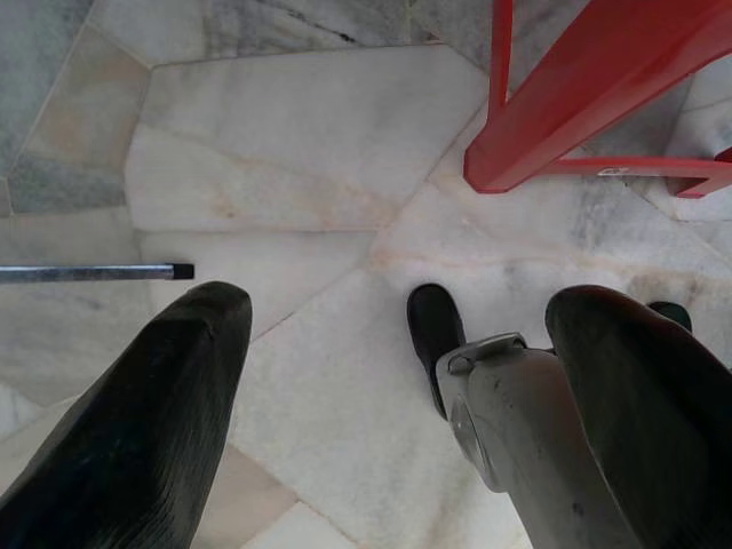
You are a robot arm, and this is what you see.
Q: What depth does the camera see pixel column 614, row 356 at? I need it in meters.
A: 0.078 meters.
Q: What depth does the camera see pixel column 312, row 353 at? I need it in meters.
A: 0.648 meters.
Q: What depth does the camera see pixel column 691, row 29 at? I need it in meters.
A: 0.241 meters.
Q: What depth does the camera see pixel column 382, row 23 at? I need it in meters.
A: 0.636 meters.
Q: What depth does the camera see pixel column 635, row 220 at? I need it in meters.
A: 0.633 meters.
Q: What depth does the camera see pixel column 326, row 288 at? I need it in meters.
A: 0.648 meters.
